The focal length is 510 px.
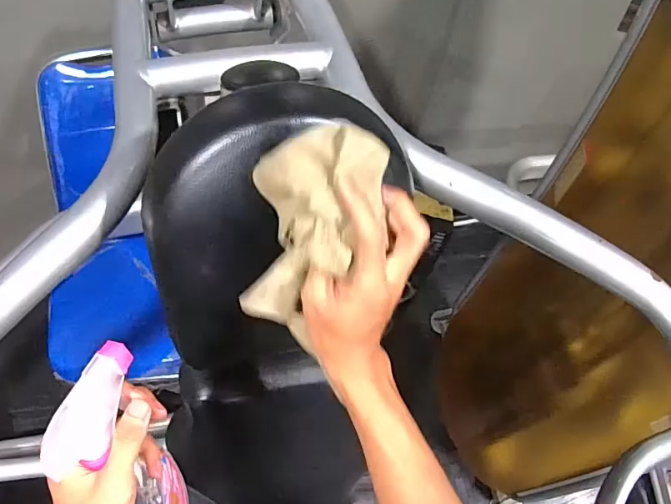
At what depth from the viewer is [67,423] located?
0.24 metres

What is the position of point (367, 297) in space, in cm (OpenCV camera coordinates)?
(2.2, 3.1, 35.0)

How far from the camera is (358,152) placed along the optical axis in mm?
333

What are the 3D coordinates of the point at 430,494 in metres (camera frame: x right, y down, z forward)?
(0.079, 0.181, 0.356)

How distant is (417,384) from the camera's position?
1521mm

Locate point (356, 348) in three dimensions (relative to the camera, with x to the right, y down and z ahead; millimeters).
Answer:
(16, 70, 374)

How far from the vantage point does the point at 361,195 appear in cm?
33.2

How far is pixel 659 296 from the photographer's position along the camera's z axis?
53.0 cm

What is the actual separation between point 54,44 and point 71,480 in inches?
39.27

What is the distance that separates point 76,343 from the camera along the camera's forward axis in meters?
1.07

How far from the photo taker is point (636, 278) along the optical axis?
1.755ft

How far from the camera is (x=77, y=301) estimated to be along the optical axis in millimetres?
1101

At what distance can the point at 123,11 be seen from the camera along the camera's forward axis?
0.59 m
